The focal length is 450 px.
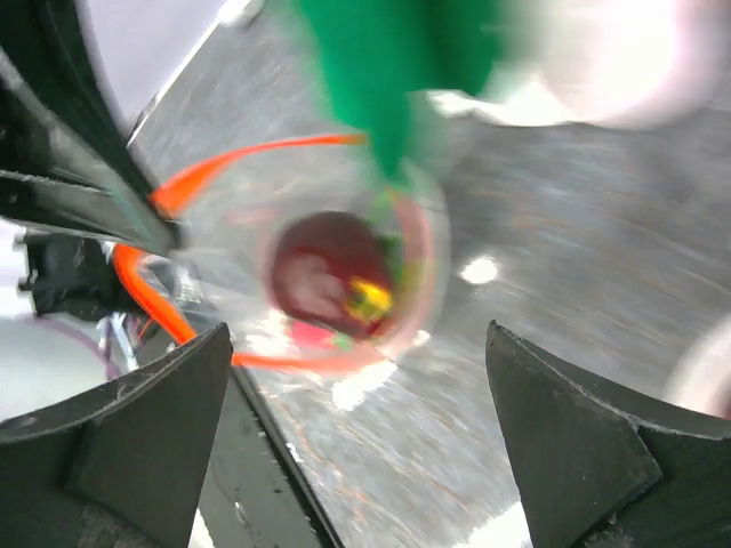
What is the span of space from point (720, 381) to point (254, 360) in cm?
38.6

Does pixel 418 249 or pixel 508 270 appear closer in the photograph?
pixel 508 270

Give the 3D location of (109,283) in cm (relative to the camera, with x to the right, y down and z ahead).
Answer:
(-26.5, 0.9, 46.1)

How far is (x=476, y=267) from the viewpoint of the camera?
0.379 meters

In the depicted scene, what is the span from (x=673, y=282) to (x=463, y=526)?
243mm

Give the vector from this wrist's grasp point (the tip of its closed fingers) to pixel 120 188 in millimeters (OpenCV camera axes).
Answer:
(-104, -58, 45)

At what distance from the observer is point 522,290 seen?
0.359 metres

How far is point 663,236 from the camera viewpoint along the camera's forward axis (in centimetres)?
32.0

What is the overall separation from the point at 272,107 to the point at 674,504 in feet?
1.740

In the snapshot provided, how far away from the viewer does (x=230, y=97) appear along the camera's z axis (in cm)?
55.4

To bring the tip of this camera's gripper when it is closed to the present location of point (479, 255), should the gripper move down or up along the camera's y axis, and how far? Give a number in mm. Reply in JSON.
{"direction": "up", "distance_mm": 38}

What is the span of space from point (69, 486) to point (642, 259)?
360mm

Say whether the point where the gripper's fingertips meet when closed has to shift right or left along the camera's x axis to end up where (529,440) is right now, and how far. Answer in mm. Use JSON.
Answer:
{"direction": "right", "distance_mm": 43}

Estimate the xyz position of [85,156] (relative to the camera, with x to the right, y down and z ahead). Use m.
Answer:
(-0.118, -0.050, 0.188)

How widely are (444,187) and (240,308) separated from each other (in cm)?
25.1

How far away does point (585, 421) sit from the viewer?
0.084 metres

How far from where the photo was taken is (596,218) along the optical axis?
34.2 centimetres

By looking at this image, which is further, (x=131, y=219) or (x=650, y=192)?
(x=650, y=192)

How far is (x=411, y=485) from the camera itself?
375mm

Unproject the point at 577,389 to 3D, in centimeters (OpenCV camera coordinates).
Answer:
(4.4, 2.3, 9.0)

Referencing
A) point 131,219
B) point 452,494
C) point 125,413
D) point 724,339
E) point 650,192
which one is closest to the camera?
point 125,413

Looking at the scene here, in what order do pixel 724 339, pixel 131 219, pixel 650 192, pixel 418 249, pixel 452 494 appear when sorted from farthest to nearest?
1. pixel 418 249
2. pixel 452 494
3. pixel 650 192
4. pixel 724 339
5. pixel 131 219

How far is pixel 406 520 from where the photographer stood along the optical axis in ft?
1.222

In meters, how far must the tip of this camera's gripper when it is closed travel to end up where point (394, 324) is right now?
0.257

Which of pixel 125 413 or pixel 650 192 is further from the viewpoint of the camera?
pixel 650 192

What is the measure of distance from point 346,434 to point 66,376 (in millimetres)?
447

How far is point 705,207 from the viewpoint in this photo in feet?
1.022
